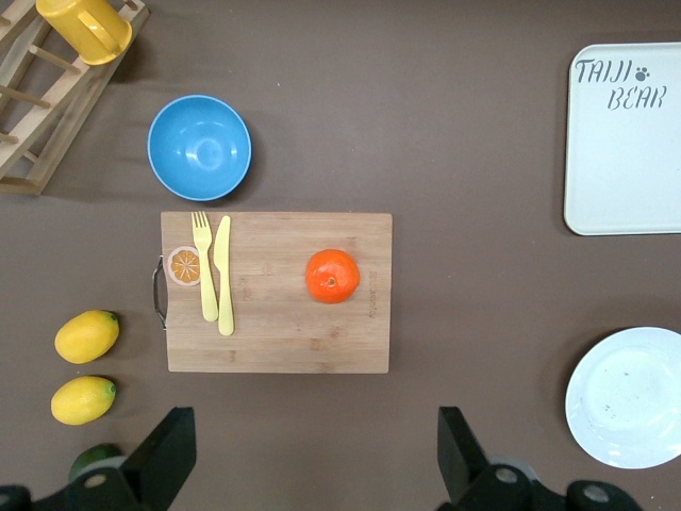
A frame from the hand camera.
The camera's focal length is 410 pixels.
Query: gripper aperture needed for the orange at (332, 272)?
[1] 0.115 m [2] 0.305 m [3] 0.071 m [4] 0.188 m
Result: 3
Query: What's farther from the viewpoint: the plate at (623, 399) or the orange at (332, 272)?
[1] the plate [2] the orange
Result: 1
